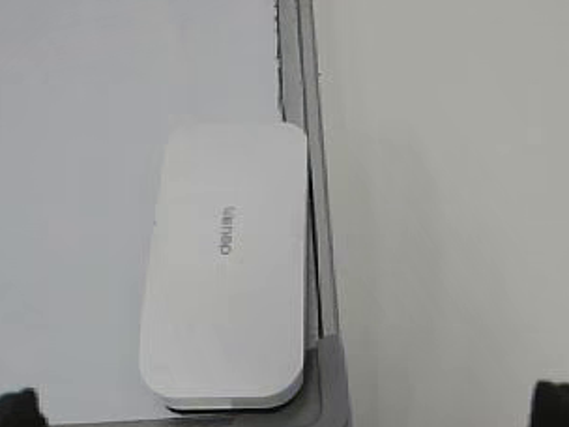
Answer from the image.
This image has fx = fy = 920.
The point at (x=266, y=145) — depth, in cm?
38.7 cm

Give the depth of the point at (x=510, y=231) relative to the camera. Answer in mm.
393 mm

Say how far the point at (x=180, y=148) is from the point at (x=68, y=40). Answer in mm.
123 mm

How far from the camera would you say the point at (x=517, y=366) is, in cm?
35.4 cm

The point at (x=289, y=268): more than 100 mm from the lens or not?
Yes

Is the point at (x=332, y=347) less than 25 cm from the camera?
No

